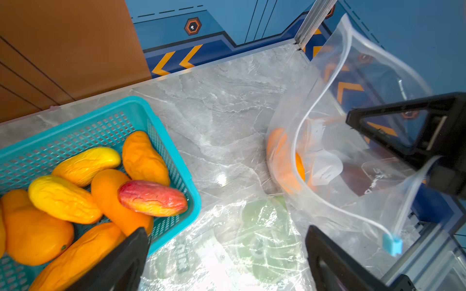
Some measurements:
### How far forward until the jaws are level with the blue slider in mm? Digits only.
26

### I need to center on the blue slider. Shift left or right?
right

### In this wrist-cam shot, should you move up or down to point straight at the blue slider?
down

